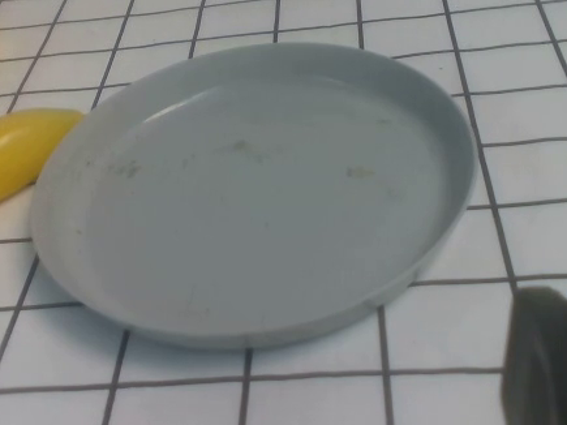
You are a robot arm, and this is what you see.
| distance the grey plate near (247, 187) to pixel (436, 331) | 11.6 cm |
| sensor-to-pixel (253, 333) distance | 27.8 cm |
| the grey plate near (247, 187) z-depth | 36.1 cm |
| lens-to-pixel (436, 331) distance | 28.8 cm |
| depth order pixel (175, 424) vs pixel (146, 265) - farther | Pixel (146, 265) |
| pixel (187, 192) range from camera | 36.3 cm |
